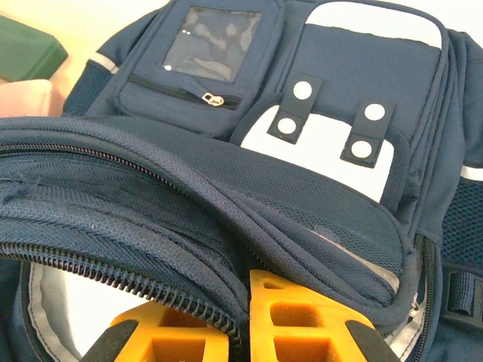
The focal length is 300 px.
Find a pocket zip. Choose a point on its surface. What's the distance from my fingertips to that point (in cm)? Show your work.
Where the fingertips would meet: at (246, 292), depth ≈ 9.4 cm
Pocket zip: at (190, 90), depth ≈ 23.8 cm
Ahead = object depth - fingertip depth = 23.8 - 9.4 = 14.4 cm
Right of the fingertips ≈ -4.3 cm
Down from the fingertips ≈ -10.9 cm
Distance = √(ahead² + right² + down²) = √(14.4² + (-4.3)² + (-10.9)²) = 18.6 cm
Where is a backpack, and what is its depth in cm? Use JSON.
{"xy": [296, 139], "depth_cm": 20.1}
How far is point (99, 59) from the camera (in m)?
0.275
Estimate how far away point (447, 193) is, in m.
0.191
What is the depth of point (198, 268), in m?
0.061
